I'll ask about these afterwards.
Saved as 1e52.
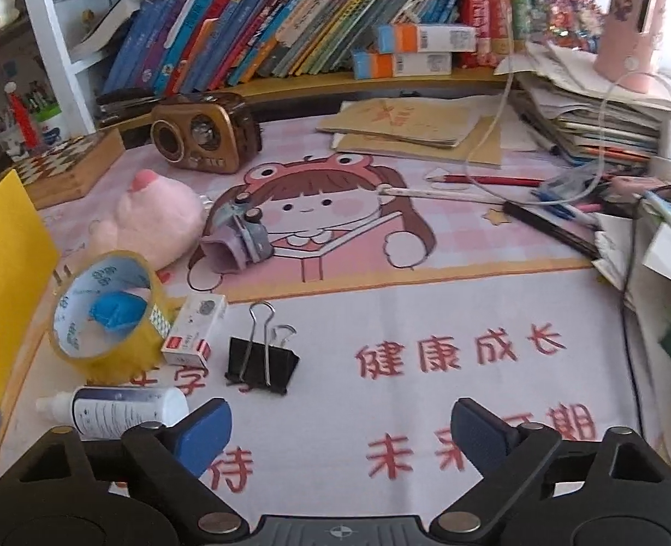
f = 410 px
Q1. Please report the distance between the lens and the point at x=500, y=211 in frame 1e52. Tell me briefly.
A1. About 351 millimeters.

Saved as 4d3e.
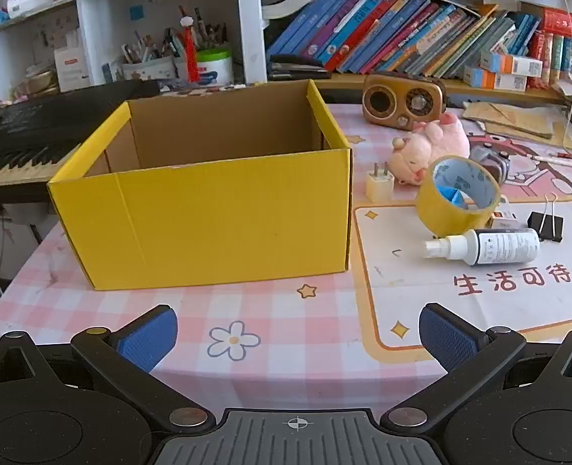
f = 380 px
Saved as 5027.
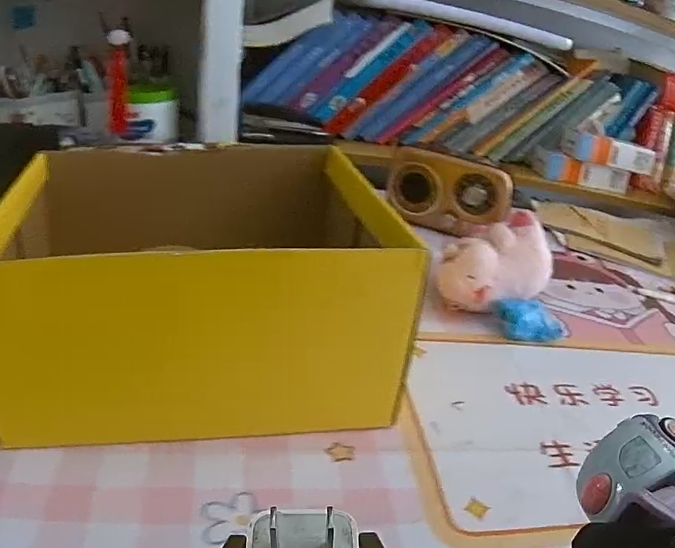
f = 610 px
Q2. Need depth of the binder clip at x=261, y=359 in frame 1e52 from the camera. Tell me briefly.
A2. About 239 millimeters.

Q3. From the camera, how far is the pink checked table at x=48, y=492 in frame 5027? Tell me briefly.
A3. About 276 millimeters from the camera.

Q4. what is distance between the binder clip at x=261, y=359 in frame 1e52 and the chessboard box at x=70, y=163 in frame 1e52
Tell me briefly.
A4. Estimated: 456 millimeters.

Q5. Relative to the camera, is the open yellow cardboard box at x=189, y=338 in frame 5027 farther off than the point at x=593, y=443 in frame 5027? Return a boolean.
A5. false

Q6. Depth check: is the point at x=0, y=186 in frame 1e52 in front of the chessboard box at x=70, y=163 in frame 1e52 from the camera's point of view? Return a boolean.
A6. true

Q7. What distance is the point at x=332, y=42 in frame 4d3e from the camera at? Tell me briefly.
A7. Somewhere near 721 millimeters.

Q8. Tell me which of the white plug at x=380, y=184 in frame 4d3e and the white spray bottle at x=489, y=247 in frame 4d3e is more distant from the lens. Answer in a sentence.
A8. The white plug is more distant.

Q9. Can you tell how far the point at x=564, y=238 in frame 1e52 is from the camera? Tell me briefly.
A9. About 307 millimeters.

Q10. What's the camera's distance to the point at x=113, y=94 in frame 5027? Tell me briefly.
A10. About 733 millimeters.

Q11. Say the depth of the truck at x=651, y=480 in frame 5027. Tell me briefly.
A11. Roughly 168 millimeters from the viewpoint.

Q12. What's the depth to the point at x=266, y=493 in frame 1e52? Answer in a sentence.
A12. I'd say 190 millimeters.

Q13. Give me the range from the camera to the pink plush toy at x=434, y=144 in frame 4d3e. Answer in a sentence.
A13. I'd say 409 millimeters.

